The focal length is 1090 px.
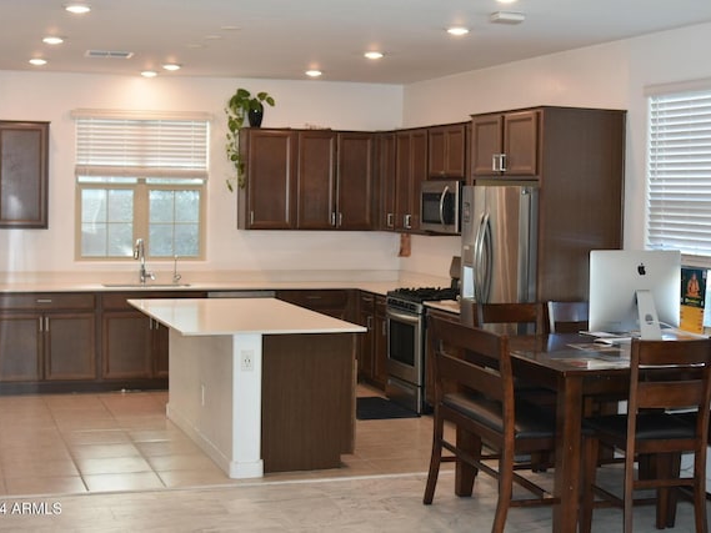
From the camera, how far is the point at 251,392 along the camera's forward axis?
19.2ft

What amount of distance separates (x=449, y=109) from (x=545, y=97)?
56.4 inches

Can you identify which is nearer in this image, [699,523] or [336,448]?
[699,523]

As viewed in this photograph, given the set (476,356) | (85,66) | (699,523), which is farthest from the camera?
(85,66)

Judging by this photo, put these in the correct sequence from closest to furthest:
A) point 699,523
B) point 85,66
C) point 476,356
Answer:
point 699,523
point 476,356
point 85,66

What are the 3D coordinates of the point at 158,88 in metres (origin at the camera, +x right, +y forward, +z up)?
(-1.63, 9.00, 1.48)

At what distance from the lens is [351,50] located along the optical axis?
7255 mm

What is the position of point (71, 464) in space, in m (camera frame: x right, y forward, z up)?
(-1.59, 6.11, -1.11)

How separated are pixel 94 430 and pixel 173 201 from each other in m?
2.66

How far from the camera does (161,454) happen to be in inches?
252

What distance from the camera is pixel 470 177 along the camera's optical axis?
24.3 ft

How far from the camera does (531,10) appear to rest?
18.2 ft

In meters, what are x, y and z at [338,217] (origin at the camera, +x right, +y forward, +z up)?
(-0.15, 9.10, 0.41)

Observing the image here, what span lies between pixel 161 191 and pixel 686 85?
4.75 meters

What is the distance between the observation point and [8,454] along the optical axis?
20.8 feet

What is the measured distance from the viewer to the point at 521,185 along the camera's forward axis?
6490 millimetres

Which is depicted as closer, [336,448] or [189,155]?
[336,448]

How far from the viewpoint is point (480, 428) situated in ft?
16.0

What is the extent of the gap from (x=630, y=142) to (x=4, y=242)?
198 inches

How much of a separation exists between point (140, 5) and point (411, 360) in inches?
131

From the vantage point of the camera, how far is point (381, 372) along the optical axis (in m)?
8.47

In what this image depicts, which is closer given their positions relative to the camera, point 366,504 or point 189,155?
point 366,504

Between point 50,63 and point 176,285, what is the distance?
1977 millimetres
